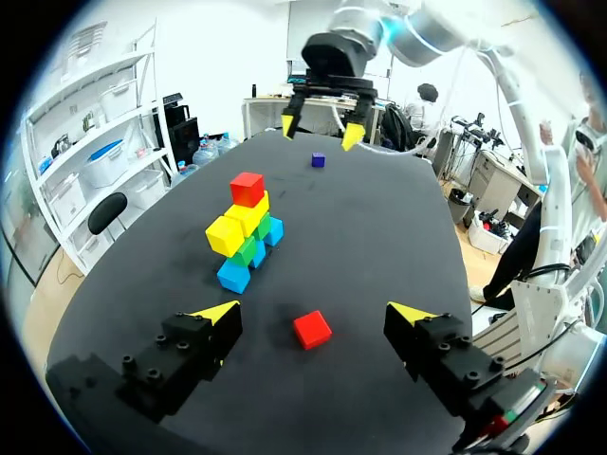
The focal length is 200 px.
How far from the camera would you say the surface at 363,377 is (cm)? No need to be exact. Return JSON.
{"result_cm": 17}
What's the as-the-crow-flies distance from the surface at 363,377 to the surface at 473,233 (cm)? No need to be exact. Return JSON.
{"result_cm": 184}
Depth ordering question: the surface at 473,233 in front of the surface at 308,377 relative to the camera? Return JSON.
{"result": false}
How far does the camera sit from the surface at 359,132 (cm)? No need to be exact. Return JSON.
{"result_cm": 23}
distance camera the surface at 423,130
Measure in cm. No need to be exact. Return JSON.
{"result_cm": 159}
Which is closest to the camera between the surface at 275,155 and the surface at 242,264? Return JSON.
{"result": "surface at 242,264"}
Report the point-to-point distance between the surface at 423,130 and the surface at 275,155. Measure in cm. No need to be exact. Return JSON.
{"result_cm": 178}
